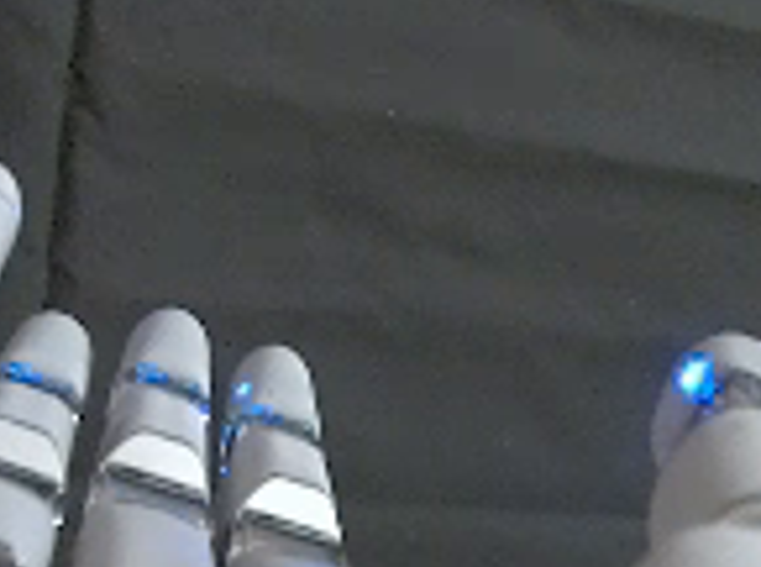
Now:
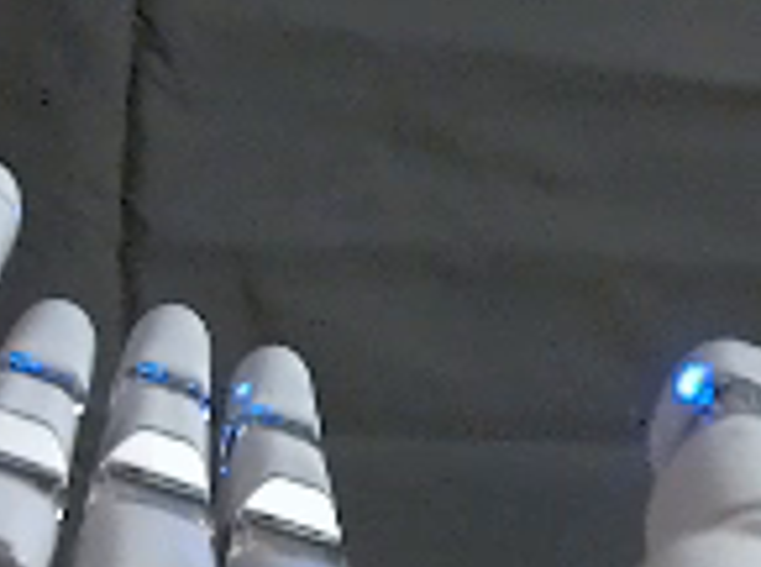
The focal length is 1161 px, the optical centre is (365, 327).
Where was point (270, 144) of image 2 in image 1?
[200, 205]
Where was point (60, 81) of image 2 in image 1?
out of view
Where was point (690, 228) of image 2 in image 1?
[613, 304]
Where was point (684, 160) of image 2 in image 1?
[610, 237]
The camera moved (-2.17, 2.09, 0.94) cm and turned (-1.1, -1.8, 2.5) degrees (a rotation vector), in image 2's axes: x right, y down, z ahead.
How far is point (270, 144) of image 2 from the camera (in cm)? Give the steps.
In image 1: (200, 205)
Lens distortion: small, but non-square pixels can throw off triangulation
Depth ≈ 62.6 cm
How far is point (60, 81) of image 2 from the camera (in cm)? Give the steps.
In image 1: out of view, so can't triangulate
Depth ≈ 59.0 cm
